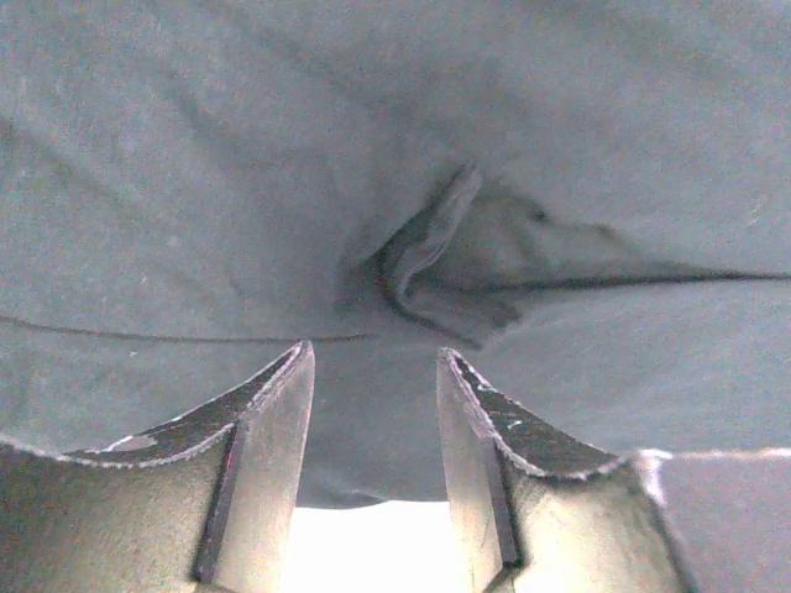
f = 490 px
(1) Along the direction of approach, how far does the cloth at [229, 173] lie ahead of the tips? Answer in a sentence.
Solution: Along the gripper's pointing direction, the cloth at [229, 173] lies ahead of the fingertips by 7.4 centimetres.
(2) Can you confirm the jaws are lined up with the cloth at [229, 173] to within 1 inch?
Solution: no
